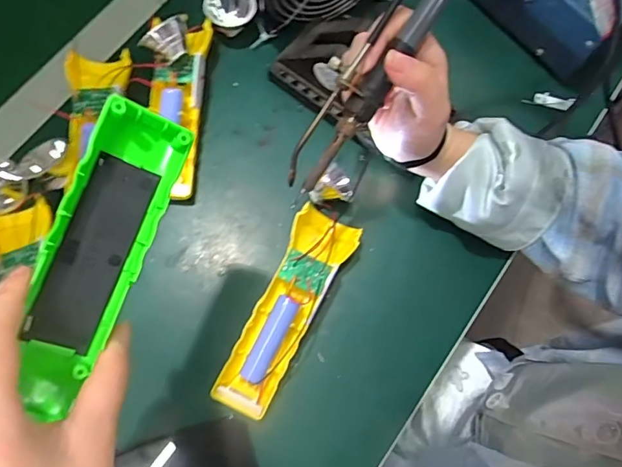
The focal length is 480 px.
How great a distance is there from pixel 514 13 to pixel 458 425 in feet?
1.296

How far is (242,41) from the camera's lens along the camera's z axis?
446mm

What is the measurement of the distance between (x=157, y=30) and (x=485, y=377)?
0.448 meters

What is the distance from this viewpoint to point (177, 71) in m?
0.408

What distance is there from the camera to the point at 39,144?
15.43 inches

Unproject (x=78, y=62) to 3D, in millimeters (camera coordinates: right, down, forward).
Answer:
(-204, -150, 418)

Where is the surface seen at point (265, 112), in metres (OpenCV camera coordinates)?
(-0.042, -0.110, 0.431)

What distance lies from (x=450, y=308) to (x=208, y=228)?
0.211 meters

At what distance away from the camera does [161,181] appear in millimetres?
237

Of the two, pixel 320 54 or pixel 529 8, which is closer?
pixel 320 54

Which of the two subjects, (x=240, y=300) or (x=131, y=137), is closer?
(x=131, y=137)

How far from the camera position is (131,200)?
9.26 inches

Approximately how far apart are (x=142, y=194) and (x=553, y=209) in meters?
0.290

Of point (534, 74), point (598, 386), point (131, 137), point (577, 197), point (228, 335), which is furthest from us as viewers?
point (534, 74)

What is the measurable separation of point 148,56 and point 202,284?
0.198 m

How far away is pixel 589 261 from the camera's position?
0.371m

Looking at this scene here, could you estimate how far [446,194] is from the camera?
14.14 inches

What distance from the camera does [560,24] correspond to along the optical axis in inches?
16.03

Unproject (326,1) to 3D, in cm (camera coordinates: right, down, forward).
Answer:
(1.4, -20.8, 42.8)

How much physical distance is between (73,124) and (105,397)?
0.270 metres

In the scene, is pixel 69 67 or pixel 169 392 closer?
pixel 169 392

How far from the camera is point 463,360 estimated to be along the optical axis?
1.678 feet

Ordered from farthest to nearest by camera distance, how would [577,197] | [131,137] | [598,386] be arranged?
[577,197]
[598,386]
[131,137]
